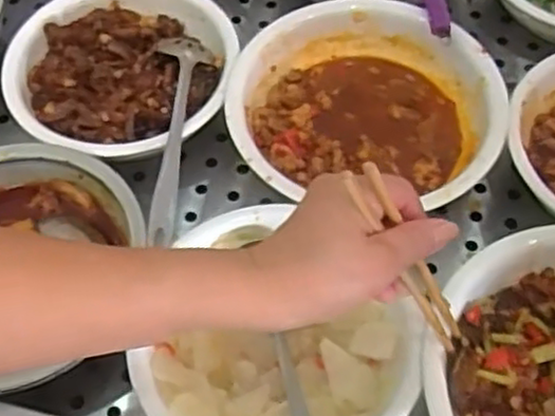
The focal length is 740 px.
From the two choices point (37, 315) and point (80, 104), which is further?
point (80, 104)

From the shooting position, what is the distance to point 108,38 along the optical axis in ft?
2.417

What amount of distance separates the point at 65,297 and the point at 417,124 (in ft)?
1.464

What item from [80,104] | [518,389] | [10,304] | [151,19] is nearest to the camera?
[10,304]

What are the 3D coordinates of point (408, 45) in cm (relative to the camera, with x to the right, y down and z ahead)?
(13.2, -16.3, 75.0)

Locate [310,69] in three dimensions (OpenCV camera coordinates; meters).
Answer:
(0.033, -0.141, 0.757)

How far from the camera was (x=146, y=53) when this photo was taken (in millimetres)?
727

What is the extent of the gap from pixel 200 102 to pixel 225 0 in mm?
219

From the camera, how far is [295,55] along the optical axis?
29.57 inches

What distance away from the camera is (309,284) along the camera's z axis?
0.388m

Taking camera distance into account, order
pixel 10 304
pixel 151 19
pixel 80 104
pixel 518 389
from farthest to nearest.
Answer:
pixel 151 19
pixel 80 104
pixel 518 389
pixel 10 304

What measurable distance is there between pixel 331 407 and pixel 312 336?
6.4cm

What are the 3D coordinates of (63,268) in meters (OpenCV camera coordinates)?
(-0.104, 0.030, 0.362)

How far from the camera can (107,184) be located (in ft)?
2.152

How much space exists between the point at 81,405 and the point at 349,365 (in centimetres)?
22.0

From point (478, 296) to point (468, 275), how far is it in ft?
0.073

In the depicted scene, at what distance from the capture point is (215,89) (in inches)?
27.29

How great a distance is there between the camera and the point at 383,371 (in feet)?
1.857

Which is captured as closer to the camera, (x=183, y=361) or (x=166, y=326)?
(x=166, y=326)

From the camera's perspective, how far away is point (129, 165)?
706 millimetres

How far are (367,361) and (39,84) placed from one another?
403 mm

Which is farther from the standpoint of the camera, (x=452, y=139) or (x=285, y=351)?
(x=452, y=139)

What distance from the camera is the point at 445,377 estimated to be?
1.739 ft
